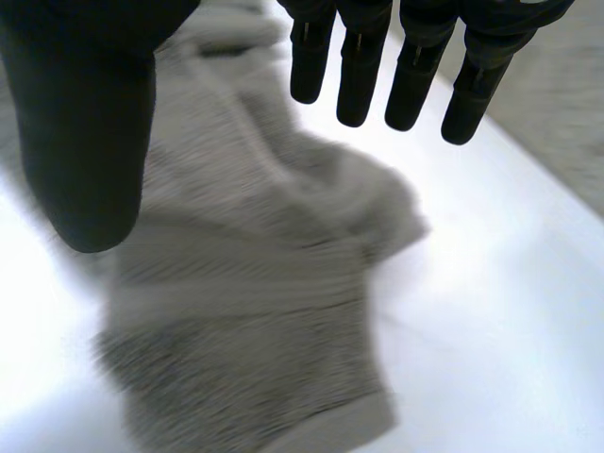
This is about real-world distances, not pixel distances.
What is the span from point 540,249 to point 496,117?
0.32 m

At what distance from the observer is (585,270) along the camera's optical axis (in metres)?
0.40

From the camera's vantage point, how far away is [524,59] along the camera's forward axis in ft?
1.89

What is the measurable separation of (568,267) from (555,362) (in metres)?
0.14

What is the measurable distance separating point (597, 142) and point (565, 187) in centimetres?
7.4

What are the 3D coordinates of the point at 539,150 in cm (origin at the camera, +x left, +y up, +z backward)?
(-38.1, 11.5, -58.3)

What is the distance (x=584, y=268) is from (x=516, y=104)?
12.37 inches

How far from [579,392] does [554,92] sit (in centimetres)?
46.1

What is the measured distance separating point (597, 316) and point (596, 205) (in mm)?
277

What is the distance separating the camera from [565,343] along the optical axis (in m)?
0.30

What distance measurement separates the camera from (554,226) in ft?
1.45

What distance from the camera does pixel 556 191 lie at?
0.53 meters

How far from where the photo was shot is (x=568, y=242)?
1.401ft

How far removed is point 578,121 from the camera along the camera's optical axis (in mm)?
538

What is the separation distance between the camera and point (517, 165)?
533mm

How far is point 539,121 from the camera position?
576 millimetres

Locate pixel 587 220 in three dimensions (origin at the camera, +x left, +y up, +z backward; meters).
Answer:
(-0.395, 0.004, -0.504)

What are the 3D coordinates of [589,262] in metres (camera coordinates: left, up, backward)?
(-0.326, -0.044, -0.413)
